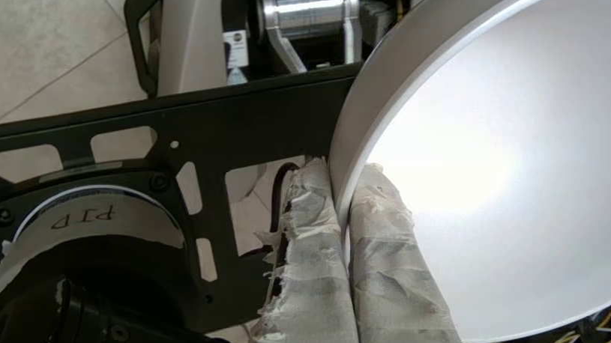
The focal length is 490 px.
**Question:** How far does the camera sit from the spot at (201, 254), in inches? Use a full sentence.
**Answer:** From where the picture was taken, the spot at (201, 254) is about 12.3 inches away.

**Question:** How far does the camera sit from the spot at (172, 76), in inches? Use a full sentence.
**Answer:** From where the picture was taken, the spot at (172, 76) is about 30.0 inches away.

**Question:** How far does the camera sit from the spot at (276, 26), in inches? Use a full sentence.
**Answer:** From where the picture was taken, the spot at (276, 26) is about 32.2 inches away.

**Question:** How far does the camera sit from the spot at (156, 152), in inches? Use a full sentence.
**Answer:** From where the picture was taken, the spot at (156, 152) is about 10.7 inches away.

**Question:** How far does the camera sit from the spot at (53, 206), in inches? Use a full sentence.
**Answer:** From where the picture was taken, the spot at (53, 206) is about 9.5 inches away.

**Question:** How far does the camera sit from the spot at (134, 180), in inches? Use a full sentence.
**Answer:** From where the picture was taken, the spot at (134, 180) is about 10.2 inches away.

**Question:** Compute the norm of the vector from the spot at (276, 26) to the spot at (53, 206). In inches, please. Use a full sentence.
**Answer:** Measured point to point, the spot at (276, 26) and the spot at (53, 206) are 25.0 inches apart.

